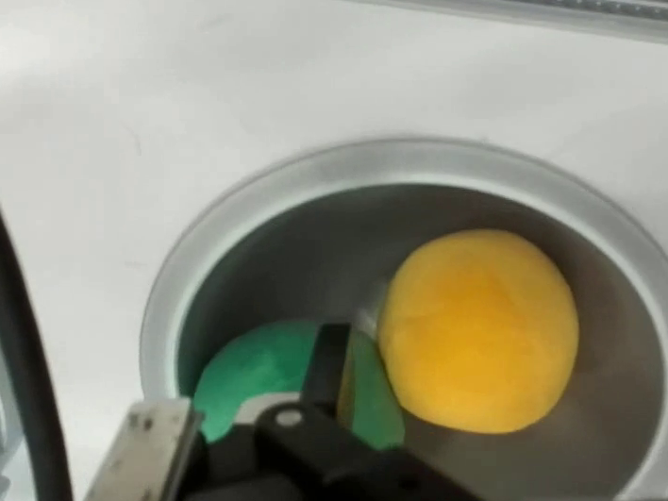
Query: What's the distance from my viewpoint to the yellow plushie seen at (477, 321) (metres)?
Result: 0.189 metres or so.
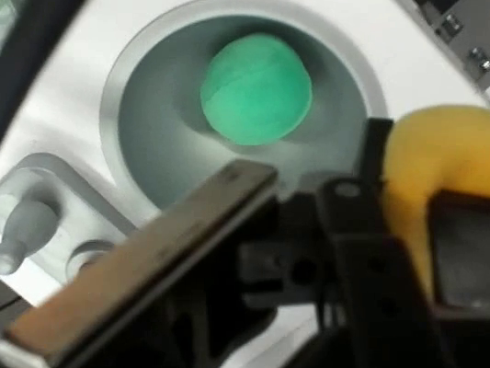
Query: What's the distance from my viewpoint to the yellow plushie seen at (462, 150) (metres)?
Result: 0.142 metres or so.
